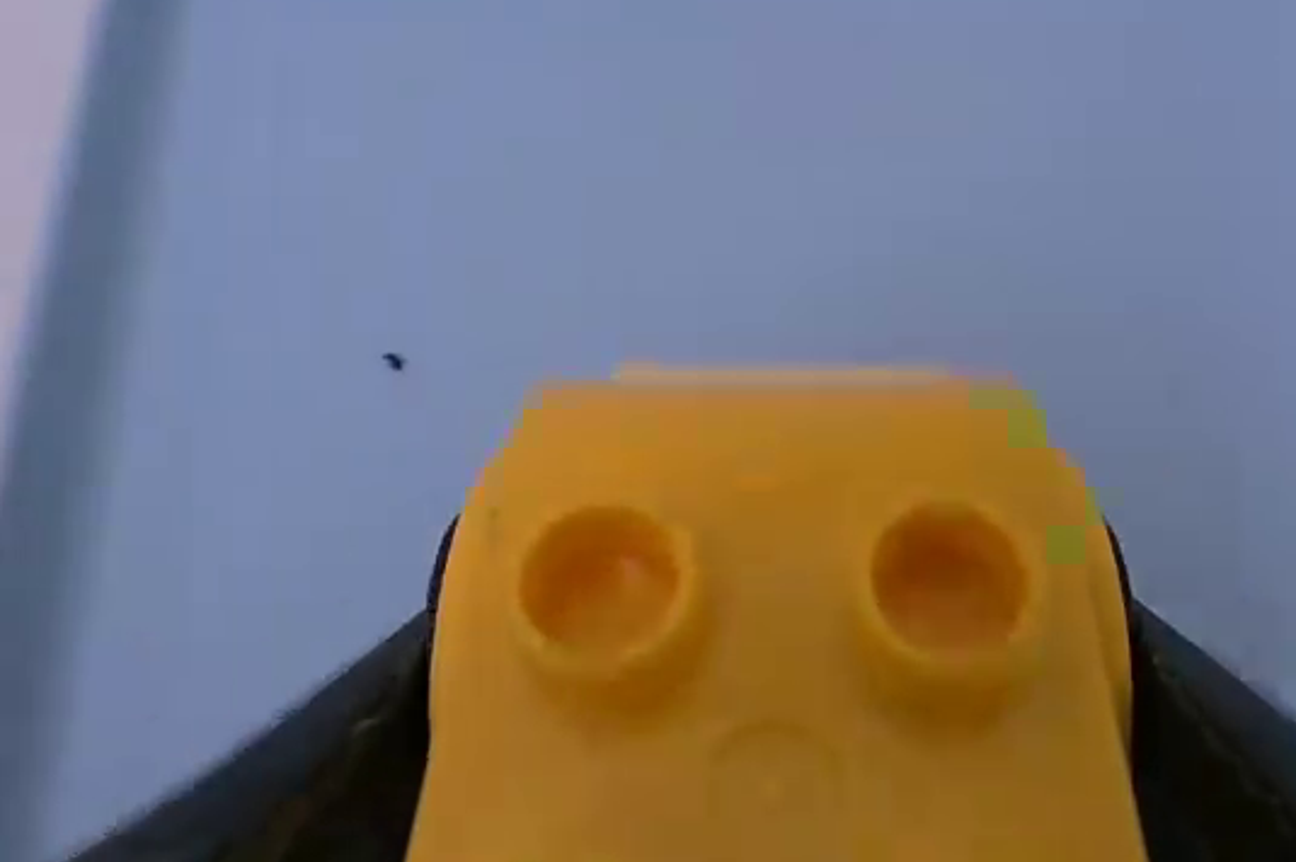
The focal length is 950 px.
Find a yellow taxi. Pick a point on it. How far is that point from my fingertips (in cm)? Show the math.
Where the fingertips would meet: pixel (785, 652), depth ~ 9.5 cm
Yellow taxi: pixel (778, 766), depth ~ 6.7 cm
Ahead = object depth - fingertip depth = 6.7 - 9.5 = -2.8 cm
Right of the fingertips ~ -0.1 cm
Down from the fingertips ~ -0.2 cm
Distance = sqrt(ahead**2 + right**2 + down**2) = sqrt((-2.8)**2 + (-0.1)**2 + (-0.2)**2) = 2.8 cm
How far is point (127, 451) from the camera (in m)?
0.13
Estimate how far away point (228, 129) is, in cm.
15.7
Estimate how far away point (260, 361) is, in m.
0.14
